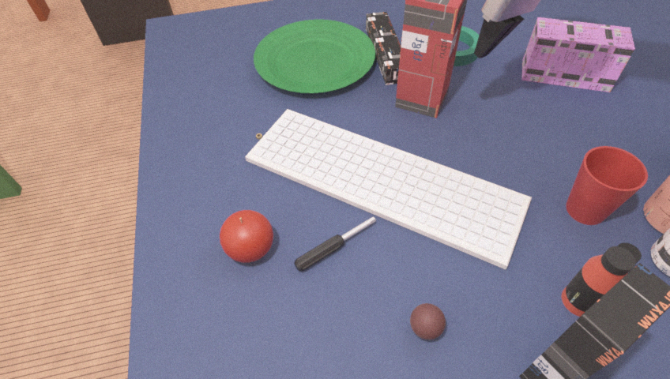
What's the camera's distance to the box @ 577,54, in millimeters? 784
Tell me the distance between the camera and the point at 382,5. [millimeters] 1032
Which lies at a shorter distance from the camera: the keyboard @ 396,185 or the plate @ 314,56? keyboard
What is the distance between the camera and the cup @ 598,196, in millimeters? 593
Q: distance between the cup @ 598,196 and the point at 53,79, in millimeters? 2311
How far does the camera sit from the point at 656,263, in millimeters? 602
